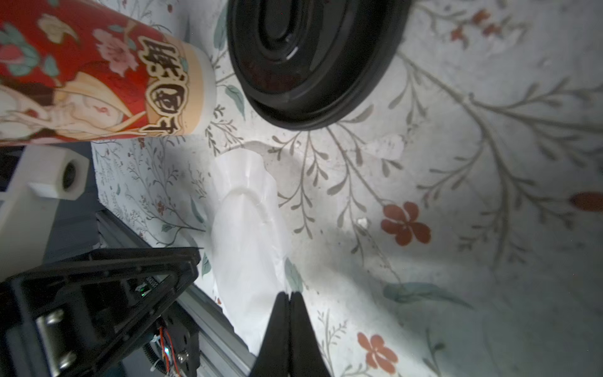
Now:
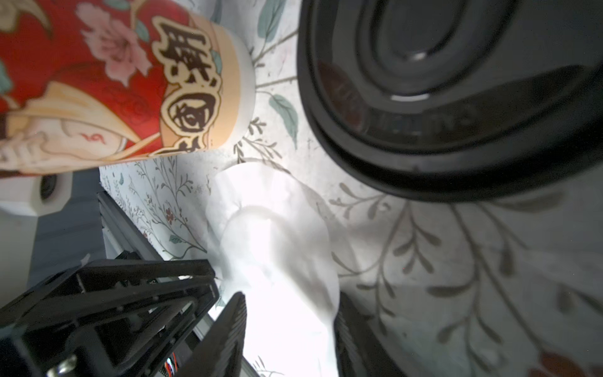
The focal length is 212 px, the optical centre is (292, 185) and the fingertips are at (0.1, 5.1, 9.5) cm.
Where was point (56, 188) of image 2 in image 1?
[74, 179]
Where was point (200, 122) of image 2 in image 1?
[174, 105]
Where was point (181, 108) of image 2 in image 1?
[159, 94]
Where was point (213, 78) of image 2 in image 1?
[181, 75]
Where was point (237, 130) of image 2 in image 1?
[204, 115]
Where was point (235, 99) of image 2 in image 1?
[199, 90]
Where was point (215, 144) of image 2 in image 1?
[189, 126]
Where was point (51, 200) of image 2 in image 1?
[70, 190]
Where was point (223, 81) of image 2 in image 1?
[189, 77]
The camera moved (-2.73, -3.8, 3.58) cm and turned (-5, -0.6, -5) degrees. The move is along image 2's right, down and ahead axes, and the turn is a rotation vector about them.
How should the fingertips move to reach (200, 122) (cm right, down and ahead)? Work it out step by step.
Match in image 1: (174, 105)
Lens distortion: small, but non-square pixels can throw off triangulation
Depth by eye: about 9.0 cm
Right of the camera: about -3.9 cm
Down from the camera: about -2.5 cm
From the fingertips = (right, down, depth) - fingertips = (-3.9, -2.5, 9.0) - (0.1, 5.1, 9.5) = (-4.0, -7.6, -0.5) cm
Would closing now pinch that exact spot? no
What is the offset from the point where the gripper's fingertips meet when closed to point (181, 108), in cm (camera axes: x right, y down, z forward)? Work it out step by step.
Match in image 1: (159, 94)
Lens distortion: small
Without the rotation = (159, 94) rotated by (5, 0.6, 5) degrees = (166, 60)
Shift in y = 60 - 108 = -48 px
Pixels from centre = 60 - 185 = -125 px
Depth = (focal length * move down - pixels from centre * move ahead) / shift = (212 * (-3.8) - (-125) * 3.58) / (-48) = (-805.6 - (-447.5)) / (-48) = -358.1 / (-48) = 7.5 cm
Right of the camera: about -3.9 cm
Down from the camera: about -2.5 cm
From the fingertips = (right, down, depth) - fingertips = (-3.9, -2.5, 7.5) - (0.1, 5.1, 9.5) = (-4.0, -7.6, -2.0) cm
Would closing now pinch that exact spot? no
